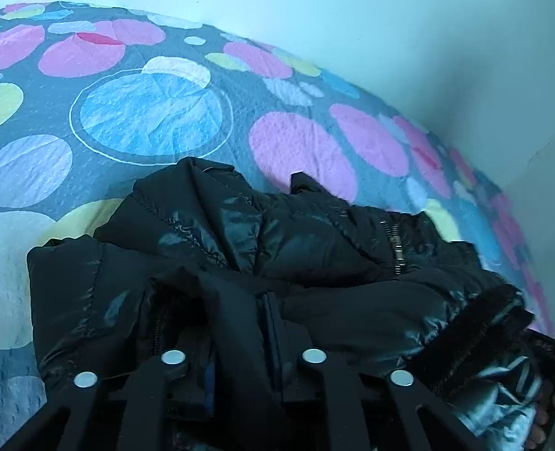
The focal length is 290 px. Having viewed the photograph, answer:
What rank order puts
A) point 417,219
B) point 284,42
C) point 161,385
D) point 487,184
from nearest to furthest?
point 161,385 < point 417,219 < point 284,42 < point 487,184

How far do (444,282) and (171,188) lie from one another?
6.71 inches

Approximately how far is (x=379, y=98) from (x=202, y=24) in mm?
419

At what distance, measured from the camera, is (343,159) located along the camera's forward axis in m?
0.335

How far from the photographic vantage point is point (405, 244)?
10.12 inches

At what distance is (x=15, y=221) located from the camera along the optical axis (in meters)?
0.123

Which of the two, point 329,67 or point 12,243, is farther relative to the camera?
point 329,67

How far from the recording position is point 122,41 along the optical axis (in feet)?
0.968

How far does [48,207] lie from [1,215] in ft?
0.121

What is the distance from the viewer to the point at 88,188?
0.543 feet

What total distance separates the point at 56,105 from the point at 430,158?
0.622m

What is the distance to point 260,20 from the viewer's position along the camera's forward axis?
459mm

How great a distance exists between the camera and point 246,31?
474 millimetres

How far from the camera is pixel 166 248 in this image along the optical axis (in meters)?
0.136

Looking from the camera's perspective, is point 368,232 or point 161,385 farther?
point 368,232

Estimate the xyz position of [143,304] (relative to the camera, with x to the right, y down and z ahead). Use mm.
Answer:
(-53, 31, 102)

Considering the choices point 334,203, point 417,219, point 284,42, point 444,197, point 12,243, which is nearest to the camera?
point 12,243

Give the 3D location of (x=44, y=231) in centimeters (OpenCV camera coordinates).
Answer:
(-14.1, 0.3, 13.2)

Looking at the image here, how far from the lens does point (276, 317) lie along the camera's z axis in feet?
0.317

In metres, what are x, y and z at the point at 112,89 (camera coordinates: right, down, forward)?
(-0.164, -0.143, 0.234)

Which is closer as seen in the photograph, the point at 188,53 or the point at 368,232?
the point at 368,232

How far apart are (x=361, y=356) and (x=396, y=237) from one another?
16.5 centimetres

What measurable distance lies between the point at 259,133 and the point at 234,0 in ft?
1.201
